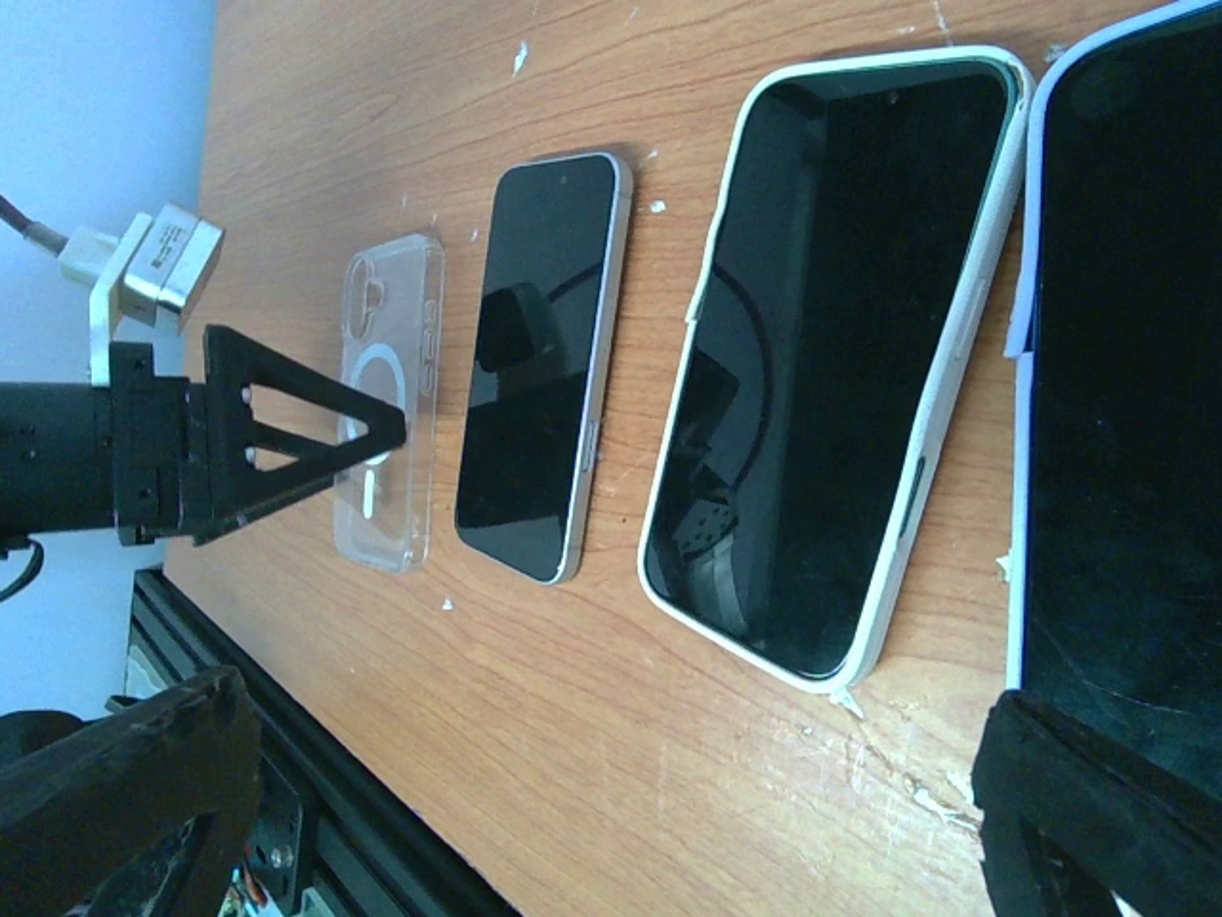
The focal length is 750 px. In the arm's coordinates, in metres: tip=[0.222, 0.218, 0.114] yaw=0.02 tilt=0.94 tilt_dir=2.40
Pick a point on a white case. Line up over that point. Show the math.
White case: at (951, 352)
Spot straight below the gripper: (953, 629)
Gap right in the picture ≈ 0.009 m
Gap up in the picture ≈ 0.061 m
Picture right, in the arm's axes = (cos(yaw), sin(yaw)) = (cos(0.02), sin(0.02)) = (1.000, 0.020)
Picture up, in the arm's axes = (-sin(yaw), cos(yaw)) = (-0.020, 1.000)
Move = gap right × picture right + gap up × picture up = 0.009 × (1.000, 0.020) + 0.061 × (-0.020, 1.000) = (0.008, 0.061) m
Target = tip + move = (0.222, 0.218) + (0.008, 0.061) = (0.230, 0.279) m
Distance to move = √(0.008² + 0.061²) = 0.062 m
Already lined up (within 0.02 m)? 0.062 ≥ 0.02, so no
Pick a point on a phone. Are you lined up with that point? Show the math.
Phone: at (558, 234)
Spot straight below the gripper: (953, 629)
Gap right in the picture ≈ -0.120 m
Gap up in the picture ≈ 0.126 m
Picture right, in the arm's axes = (cos(yaw), sin(yaw)) = (cos(0.02), sin(0.02)) = (1.000, 0.020)
Picture up, in the arm's axes = (-sin(yaw), cos(yaw)) = (-0.020, 1.000)
Move = gap right × picture right + gap up × picture up = -0.120 × (1.000, 0.020) + 0.126 × (-0.020, 1.000) = (-0.123, 0.124) m
Target = tip + move = (0.222, 0.218) + (-0.123, 0.124) = (0.099, 0.342) m
Distance to move = √((-0.123)² + 0.124²) = 0.175 m
Lined up (within 0.02 m)? 0.175 ≥ 0.02, so no
